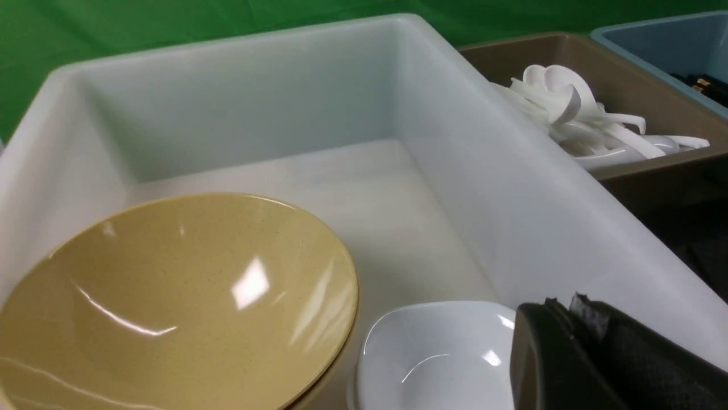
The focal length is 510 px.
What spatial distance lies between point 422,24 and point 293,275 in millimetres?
333

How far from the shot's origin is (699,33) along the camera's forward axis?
2.273 ft

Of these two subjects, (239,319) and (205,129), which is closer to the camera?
(239,319)

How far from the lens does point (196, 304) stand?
411 millimetres

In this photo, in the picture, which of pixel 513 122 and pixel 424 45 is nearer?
pixel 513 122

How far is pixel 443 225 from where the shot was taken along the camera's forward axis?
0.525 metres

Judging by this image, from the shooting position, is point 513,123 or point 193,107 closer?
point 513,123

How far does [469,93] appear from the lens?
0.446 meters

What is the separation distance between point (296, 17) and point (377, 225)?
0.266 meters

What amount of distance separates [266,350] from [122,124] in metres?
0.353

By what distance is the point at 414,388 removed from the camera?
35.9cm

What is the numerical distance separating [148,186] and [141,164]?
0.088 ft

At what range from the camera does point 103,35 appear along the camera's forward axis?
0.571m

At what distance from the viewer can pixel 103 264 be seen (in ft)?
1.239

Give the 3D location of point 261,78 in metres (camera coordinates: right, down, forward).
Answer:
(-0.120, -0.153, 0.591)

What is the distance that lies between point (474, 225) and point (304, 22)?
319 millimetres

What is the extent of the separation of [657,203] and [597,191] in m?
0.220

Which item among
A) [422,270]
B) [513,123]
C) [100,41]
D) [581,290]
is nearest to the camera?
[581,290]

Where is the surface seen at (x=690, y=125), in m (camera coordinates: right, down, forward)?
(0.322, -0.085, 0.511)

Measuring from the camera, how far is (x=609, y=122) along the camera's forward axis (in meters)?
0.507

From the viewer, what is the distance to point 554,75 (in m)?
0.547

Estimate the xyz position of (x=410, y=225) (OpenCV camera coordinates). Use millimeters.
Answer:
(46, 15, 530)

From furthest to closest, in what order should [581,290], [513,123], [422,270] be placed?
[422,270] > [513,123] > [581,290]
